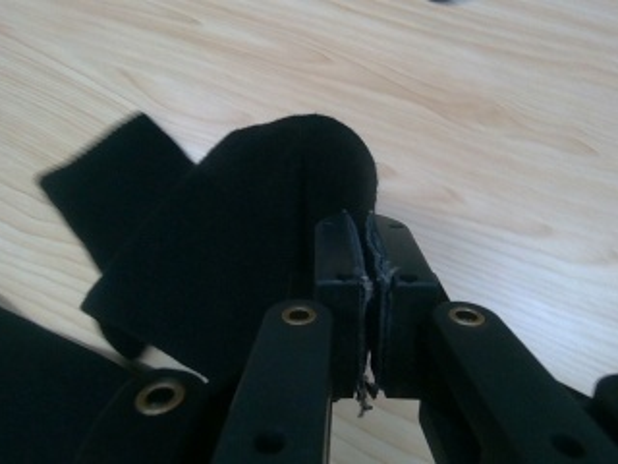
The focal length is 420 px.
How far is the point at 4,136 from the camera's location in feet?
0.838

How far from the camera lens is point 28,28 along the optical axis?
0.294 meters

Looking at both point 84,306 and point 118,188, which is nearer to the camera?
point 84,306

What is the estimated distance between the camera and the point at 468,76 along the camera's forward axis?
25.4 cm

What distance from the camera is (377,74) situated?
0.259 m

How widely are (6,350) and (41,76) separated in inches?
6.97

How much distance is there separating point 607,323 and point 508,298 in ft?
0.145

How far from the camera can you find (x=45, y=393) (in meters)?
0.191

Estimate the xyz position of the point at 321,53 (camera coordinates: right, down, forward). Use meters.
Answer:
(0.008, -0.115, 0.269)

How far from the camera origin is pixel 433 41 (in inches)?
10.55

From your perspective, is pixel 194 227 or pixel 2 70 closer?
pixel 194 227

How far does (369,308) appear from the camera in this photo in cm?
8.3

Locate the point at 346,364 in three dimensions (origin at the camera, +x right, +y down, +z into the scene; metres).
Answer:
(0.007, 0.025, 0.080)

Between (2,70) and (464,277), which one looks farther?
(2,70)

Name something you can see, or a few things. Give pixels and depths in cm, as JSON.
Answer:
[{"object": "raised sock", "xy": [234, 250], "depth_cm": 21.2}]

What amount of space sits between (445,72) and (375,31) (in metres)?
0.055

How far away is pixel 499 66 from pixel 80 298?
0.272 metres

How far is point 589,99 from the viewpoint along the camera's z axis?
24.2 cm
